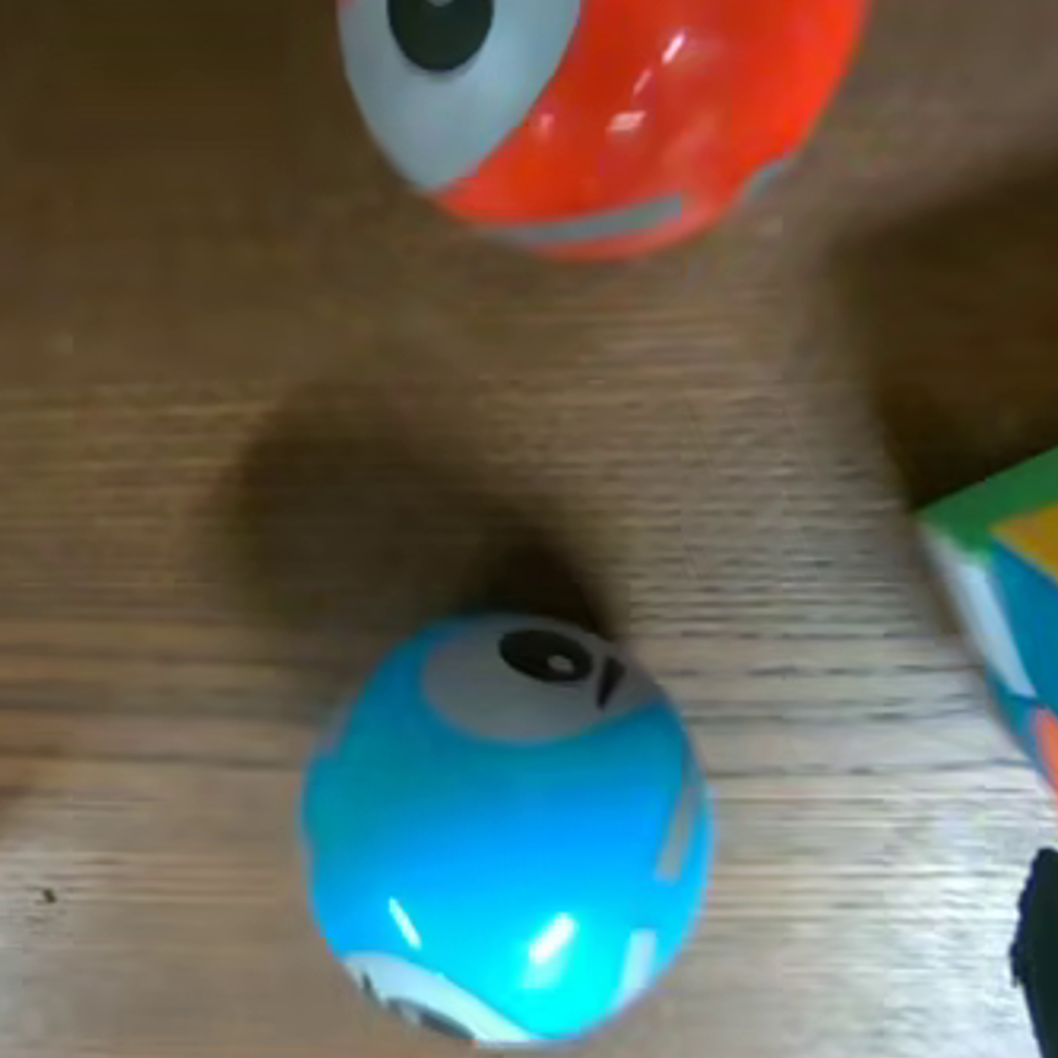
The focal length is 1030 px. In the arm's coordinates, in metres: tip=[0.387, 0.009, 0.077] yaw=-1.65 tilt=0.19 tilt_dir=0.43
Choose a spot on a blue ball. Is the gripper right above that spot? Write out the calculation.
Blue ball: at (502, 787)
Going straight down, the gripper lands at: (497, 739)
Gap right in the picture: about 0.001 m
Gap up in the picture: about -0.005 m
Picture right, in the arm's axes = (cos(yaw), sin(yaw)) = (cos(-1.65), sin(-1.65)) = (-0.079, -0.997)
Picture up, in the arm's axes = (-sin(yaw), cos(yaw)) = (0.997, -0.079)
Move = gap right * picture right + gap up * picture up = 0.001 * (-0.079, -0.997) + (-0.005) * (0.997, -0.079) = (-0.005, -0.001) m
Target = tip + move = (0.387, 0.009) + (-0.005, -0.001) = (0.382, 0.008) m
Distance to move = sqrt((-0.005)^2 + (-0.001)^2) = 0.005 m
Lined up (within 0.02 m)? 0.005 < 0.02, so yes
